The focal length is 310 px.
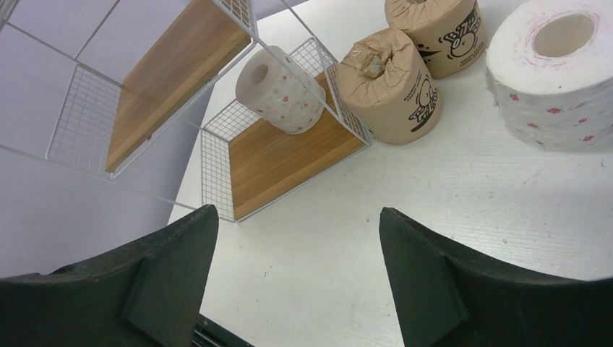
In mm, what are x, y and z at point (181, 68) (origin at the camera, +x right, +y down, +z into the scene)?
(-150, -128, 382)

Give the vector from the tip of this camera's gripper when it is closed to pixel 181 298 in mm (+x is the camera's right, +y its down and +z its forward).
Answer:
(-38, 24, -46)

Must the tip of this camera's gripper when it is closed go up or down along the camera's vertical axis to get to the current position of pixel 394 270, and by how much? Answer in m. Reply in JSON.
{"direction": "down", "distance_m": 0.021}

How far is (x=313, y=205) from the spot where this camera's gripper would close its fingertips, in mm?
361

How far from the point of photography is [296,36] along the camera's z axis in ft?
2.279

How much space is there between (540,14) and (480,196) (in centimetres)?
18.9

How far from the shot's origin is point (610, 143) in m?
0.307

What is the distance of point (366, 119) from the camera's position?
40.1cm

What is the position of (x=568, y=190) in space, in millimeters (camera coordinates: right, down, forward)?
(268, 18, 314)

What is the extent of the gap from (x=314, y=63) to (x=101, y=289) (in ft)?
1.997

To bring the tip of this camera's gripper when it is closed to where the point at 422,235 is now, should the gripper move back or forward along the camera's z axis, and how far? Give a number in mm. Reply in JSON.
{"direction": "back", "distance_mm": 46}

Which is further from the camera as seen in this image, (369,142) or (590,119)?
(369,142)

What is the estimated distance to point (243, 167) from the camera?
0.632 m

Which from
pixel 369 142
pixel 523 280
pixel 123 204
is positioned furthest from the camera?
pixel 123 204

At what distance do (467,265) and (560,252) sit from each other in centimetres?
31.1

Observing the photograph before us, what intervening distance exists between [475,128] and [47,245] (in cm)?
78.6

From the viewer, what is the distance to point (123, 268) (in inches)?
2.90

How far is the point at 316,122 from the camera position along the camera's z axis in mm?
547

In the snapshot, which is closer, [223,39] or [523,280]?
[523,280]

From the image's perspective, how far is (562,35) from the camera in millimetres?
267

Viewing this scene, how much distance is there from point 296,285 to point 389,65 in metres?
0.336

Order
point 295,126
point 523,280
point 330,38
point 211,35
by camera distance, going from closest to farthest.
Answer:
point 523,280, point 211,35, point 295,126, point 330,38

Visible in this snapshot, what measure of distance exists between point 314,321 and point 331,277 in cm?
6.4

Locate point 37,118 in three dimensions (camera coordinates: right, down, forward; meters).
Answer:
(-0.517, -0.105, 0.600)

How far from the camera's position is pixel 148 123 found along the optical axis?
1.278 feet

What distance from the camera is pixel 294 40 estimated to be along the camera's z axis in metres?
0.692

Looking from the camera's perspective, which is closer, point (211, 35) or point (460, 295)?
point (460, 295)
